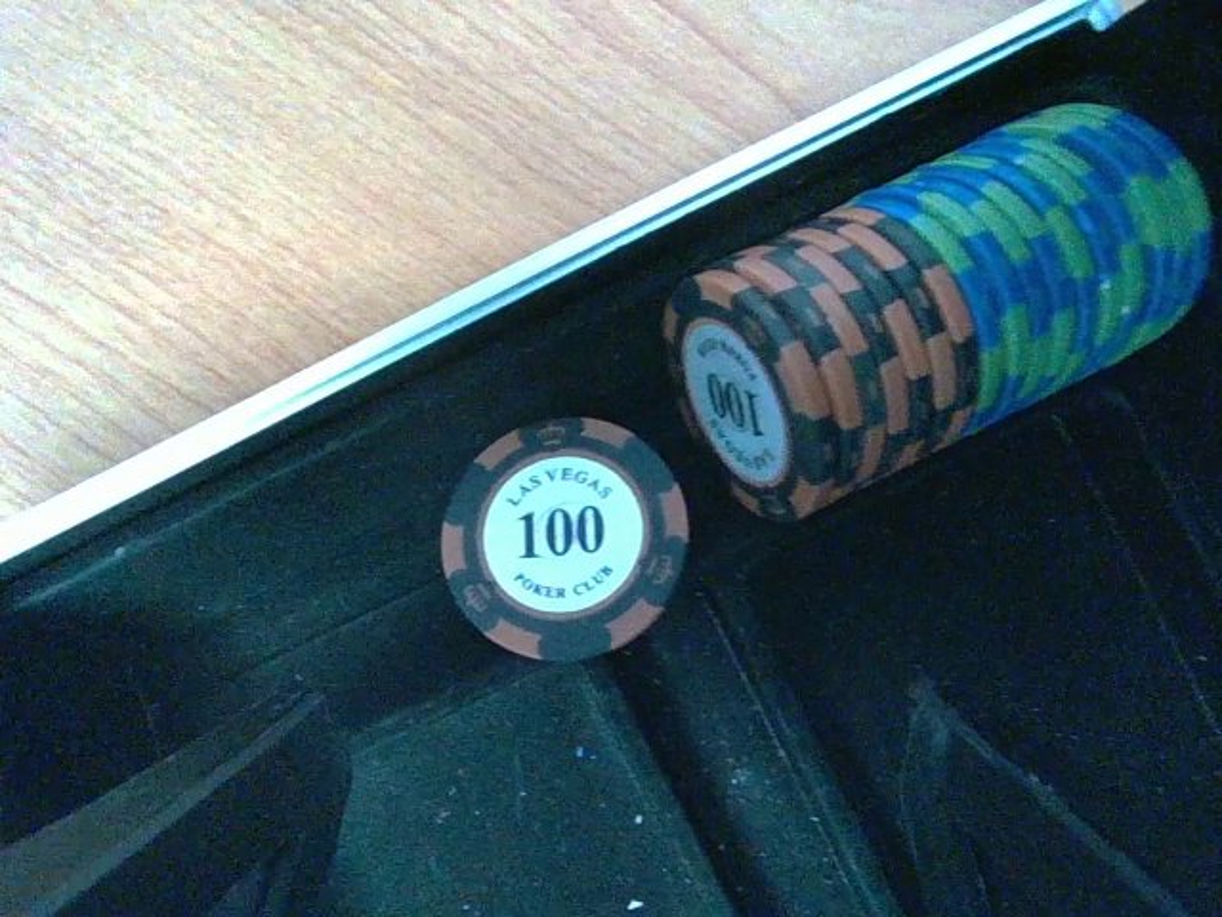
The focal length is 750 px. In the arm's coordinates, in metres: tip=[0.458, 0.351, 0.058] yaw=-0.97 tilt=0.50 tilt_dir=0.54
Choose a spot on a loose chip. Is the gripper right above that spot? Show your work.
Loose chip: at (568, 541)
Where the gripper would land: (615, 664)
Error right in the image: about -0.008 m
Error up in the image: about 0.022 m
Image right, in the arm's axes = (cos(yaw), sin(yaw)) = (cos(-0.97), sin(-0.97)) = (0.565, -0.825)
Image up, in the arm's axes = (-sin(yaw), cos(yaw)) = (0.825, 0.565)
Move = error right * image right + error up * image up = -0.008 * (0.565, -0.825) + 0.022 * (0.825, 0.565) = (0.014, 0.019) m
New position = tip + move = (0.458, 0.351) + (0.014, 0.019) = (0.472, 0.370) m
Distance to move = sqrt(0.014^2 + 0.019^2) = 0.024 m
Lined up (within 0.02 m)? 0.024 >= 0.02, so no
